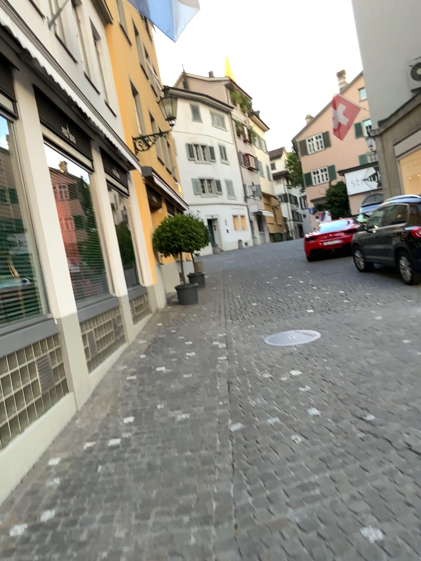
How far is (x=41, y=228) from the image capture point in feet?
14.9

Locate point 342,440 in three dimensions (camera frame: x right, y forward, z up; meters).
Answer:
(0.88, 3.08, -1.10)

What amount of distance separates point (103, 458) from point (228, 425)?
963 millimetres

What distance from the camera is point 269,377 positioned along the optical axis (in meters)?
4.59

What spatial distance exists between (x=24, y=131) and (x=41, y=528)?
11.4 ft

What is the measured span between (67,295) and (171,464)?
2.16 meters

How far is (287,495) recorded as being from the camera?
255 cm

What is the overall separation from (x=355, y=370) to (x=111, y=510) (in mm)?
2619

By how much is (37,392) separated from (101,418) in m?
0.65

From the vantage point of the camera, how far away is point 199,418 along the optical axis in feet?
12.6

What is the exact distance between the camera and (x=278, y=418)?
3586 mm

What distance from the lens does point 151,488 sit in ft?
9.34

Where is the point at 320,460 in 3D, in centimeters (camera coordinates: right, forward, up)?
(68, 287, -115)

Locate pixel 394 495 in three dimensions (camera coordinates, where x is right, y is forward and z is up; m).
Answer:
(0.95, 2.39, -1.14)

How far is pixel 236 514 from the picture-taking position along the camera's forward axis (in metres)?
2.45

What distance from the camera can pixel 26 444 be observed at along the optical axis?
3.32 m

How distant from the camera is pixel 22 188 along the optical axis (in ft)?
14.7
